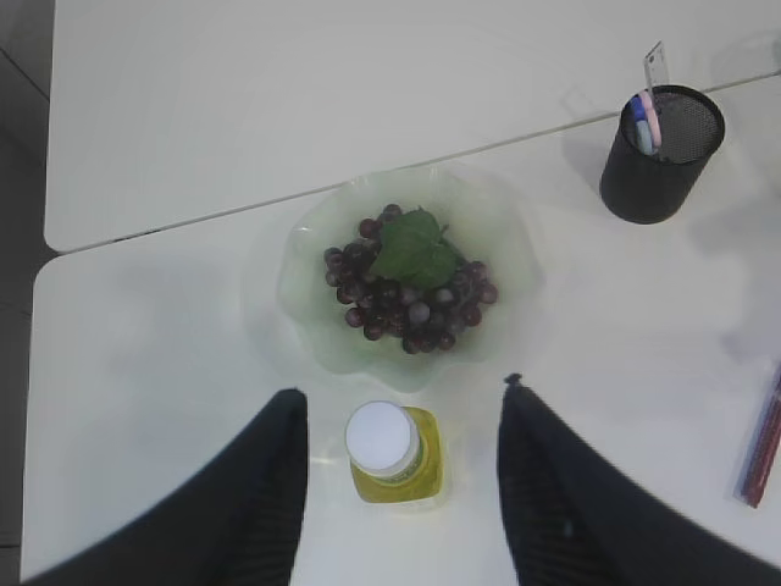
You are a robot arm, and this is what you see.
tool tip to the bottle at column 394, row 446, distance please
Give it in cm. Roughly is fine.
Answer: 22 cm
